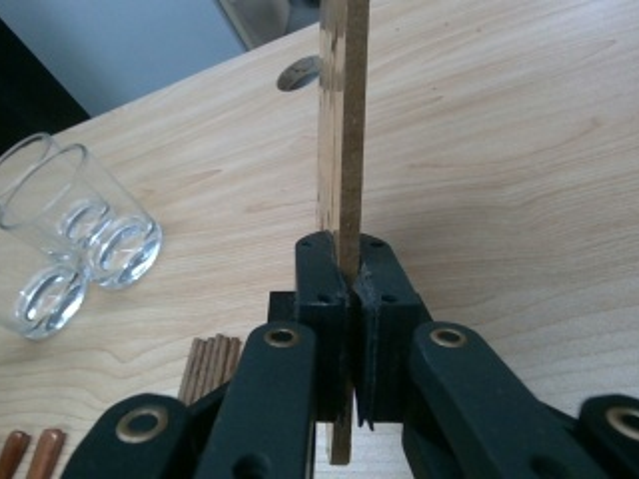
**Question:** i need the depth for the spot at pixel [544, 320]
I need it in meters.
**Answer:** I'd say 0.183 meters.

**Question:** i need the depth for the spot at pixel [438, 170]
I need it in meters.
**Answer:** I'd say 0.254 meters.

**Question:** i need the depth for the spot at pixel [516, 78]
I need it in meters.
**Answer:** I'd say 0.273 meters.

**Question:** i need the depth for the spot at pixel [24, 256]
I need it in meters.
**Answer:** I'd say 0.284 meters.

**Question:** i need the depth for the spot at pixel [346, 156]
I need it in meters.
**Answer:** I'd say 0.084 meters.

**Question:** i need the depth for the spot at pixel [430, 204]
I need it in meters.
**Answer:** I'd say 0.242 meters.

